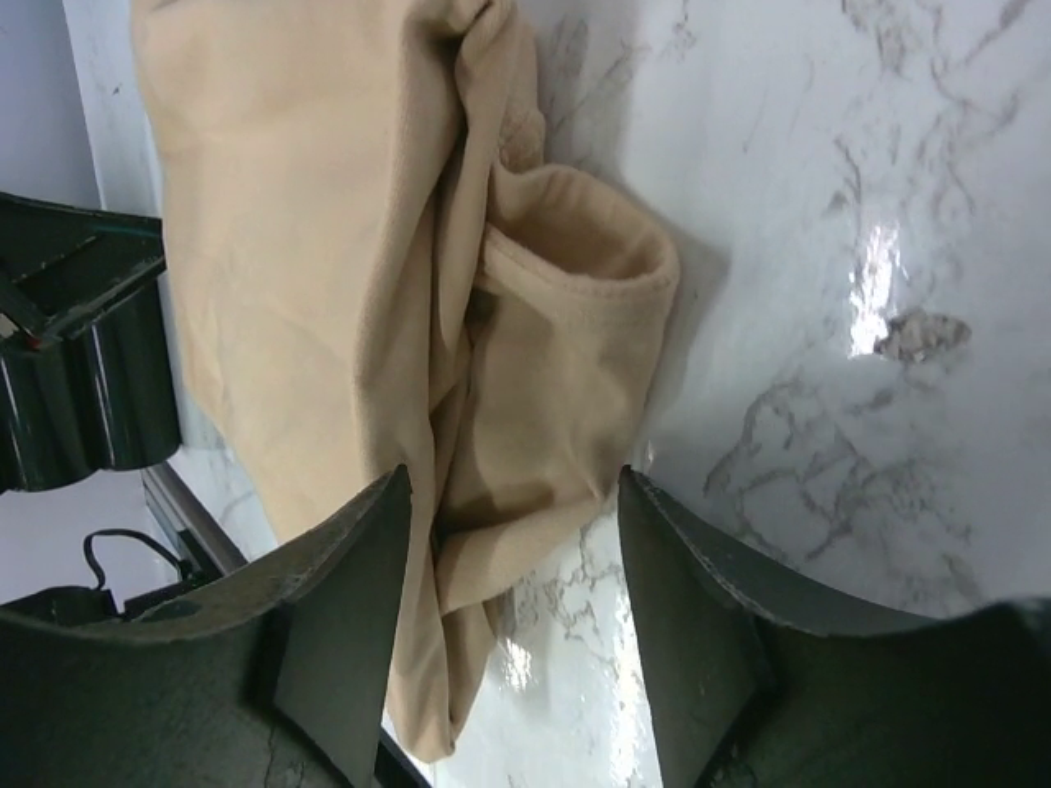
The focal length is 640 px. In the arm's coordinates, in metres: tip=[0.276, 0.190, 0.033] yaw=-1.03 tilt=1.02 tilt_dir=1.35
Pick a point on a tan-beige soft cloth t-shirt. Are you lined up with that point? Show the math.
Tan-beige soft cloth t-shirt: at (403, 291)
Going straight down, the gripper lands at: (561, 470)
Error right in the image ≈ -0.014 m
Error up in the image ≈ 0.045 m
Image right, in the arm's axes = (cos(yaw), sin(yaw)) = (cos(-1.03), sin(-1.03)) = (0.515, -0.857)
Image up, in the arm's axes = (-sin(yaw), cos(yaw)) = (0.857, 0.515)
Move = error right · image right + error up · image up = -0.014 · (0.515, -0.857) + 0.045 · (0.857, 0.515) = (0.031, 0.035) m
New position = tip + move = (0.276, 0.190) + (0.031, 0.035) = (0.307, 0.225) m
Distance to move = √(0.031² + 0.035²) = 0.047 m
Lined up (within 0.02 m)? 0.047 ≥ 0.02, so no
